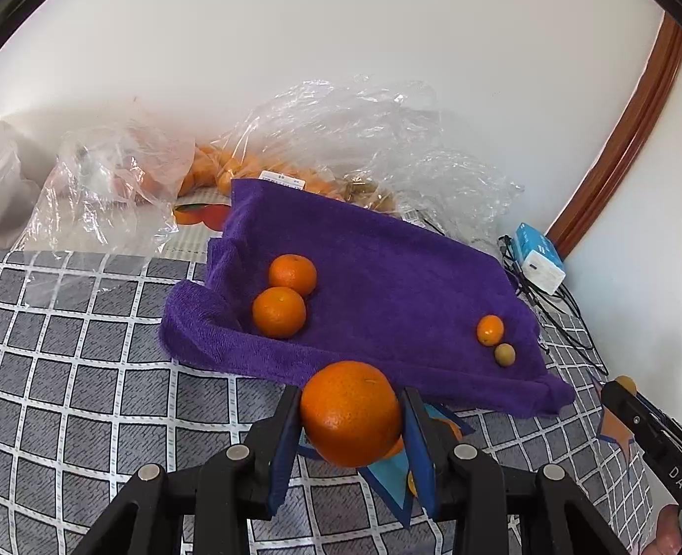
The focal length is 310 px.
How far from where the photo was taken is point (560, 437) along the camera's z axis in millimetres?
239

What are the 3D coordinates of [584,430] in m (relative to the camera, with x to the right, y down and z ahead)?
(0.298, 0.174, 0.245)

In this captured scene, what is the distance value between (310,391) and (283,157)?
32.9 centimetres

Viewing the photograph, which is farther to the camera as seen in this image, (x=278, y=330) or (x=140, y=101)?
(x=140, y=101)

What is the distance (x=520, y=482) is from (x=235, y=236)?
248 millimetres

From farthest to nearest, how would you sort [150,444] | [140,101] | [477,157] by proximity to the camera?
1. [477,157]
2. [140,101]
3. [150,444]

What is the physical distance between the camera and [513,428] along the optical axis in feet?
0.775

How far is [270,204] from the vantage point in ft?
1.015

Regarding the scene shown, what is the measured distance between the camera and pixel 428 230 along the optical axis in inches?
14.62

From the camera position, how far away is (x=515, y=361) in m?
0.296

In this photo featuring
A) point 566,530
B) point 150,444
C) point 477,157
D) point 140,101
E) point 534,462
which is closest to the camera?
point 566,530

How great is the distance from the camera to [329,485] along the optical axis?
0.526ft

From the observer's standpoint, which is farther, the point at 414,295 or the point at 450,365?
the point at 414,295

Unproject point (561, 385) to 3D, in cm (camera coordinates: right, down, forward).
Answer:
(23.5, 10.6, 24.5)

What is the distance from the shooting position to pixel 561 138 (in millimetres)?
448

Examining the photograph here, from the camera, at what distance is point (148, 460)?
130 mm

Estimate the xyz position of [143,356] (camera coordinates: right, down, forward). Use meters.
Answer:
(-0.139, 0.051, 0.176)

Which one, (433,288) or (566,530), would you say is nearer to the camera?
(566,530)

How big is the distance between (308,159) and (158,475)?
37.7 centimetres

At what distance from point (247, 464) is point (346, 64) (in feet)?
1.469

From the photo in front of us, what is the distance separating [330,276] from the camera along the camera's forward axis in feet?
0.970

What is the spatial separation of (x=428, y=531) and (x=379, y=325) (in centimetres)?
17.9

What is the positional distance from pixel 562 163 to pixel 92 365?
0.787 metres
